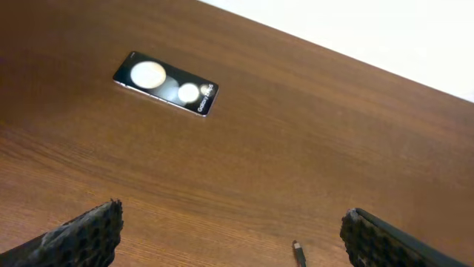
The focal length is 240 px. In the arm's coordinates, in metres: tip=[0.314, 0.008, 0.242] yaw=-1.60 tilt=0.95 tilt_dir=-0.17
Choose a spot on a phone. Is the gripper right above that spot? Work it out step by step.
Phone: at (149, 76)
Where the gripper would land: (196, 247)
Gap right in the picture ≈ -0.103 m
Gap up in the picture ≈ 0.257 m
Picture right, in the arm's axes = (cos(yaw), sin(yaw)) = (cos(-1.60), sin(-1.60)) = (-0.029, -1.000)
Picture up, in the arm's axes = (-sin(yaw), cos(yaw)) = (1.000, -0.029)
Move = gap right * picture right + gap up * picture up = -0.103 * (-0.029, -1.000) + 0.257 * (1.000, -0.029) = (0.260, 0.096) m
New position = tip + move = (0.314, 0.008) + (0.260, 0.096) = (0.574, 0.104) m
Distance to move = sqrt(0.260^2 + 0.096^2) = 0.277 m
Lined up (within 0.02 m)? 0.277 >= 0.02, so no
